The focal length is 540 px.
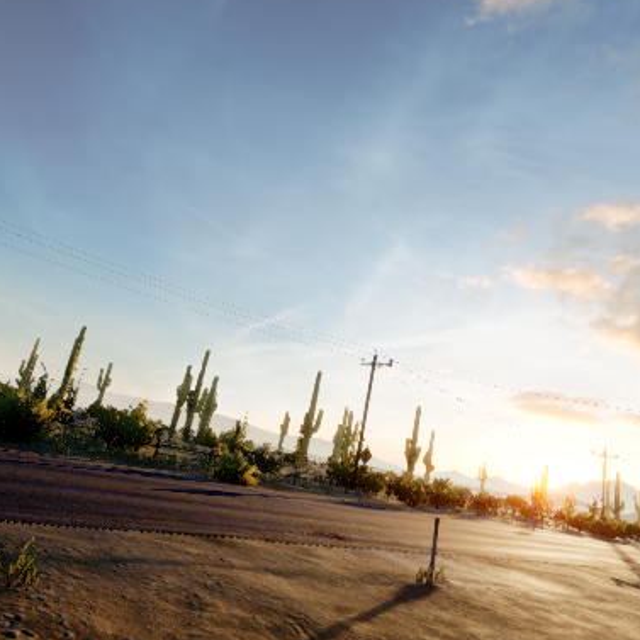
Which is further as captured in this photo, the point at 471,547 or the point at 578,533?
the point at 578,533

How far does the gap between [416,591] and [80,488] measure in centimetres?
682

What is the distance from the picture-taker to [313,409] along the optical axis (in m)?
53.1

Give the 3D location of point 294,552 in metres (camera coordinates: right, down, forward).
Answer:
(-0.51, 4.15, 10.17)

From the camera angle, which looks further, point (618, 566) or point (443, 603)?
point (618, 566)

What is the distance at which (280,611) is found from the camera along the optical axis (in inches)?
257

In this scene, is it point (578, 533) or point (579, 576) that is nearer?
point (579, 576)

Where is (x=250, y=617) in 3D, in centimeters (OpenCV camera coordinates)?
(-78, 318, 611)

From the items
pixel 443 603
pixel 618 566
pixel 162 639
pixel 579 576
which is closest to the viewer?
pixel 162 639

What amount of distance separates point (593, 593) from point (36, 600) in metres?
13.7

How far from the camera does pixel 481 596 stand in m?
10.4

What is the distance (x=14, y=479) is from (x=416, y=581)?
25.3 feet

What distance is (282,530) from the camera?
11.9 metres

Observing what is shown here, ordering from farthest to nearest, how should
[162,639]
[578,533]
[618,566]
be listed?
[578,533] > [618,566] > [162,639]

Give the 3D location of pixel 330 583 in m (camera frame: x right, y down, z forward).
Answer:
(0.11, 3.91, 8.54)

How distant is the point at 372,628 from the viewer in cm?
680

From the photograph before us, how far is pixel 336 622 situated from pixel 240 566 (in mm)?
1971

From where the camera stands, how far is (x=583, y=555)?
24096mm

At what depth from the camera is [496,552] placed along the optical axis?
17.5 meters

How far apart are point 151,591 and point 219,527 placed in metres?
4.49

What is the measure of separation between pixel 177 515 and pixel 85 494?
180cm

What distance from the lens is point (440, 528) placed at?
21422 millimetres

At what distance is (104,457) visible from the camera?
1961 centimetres
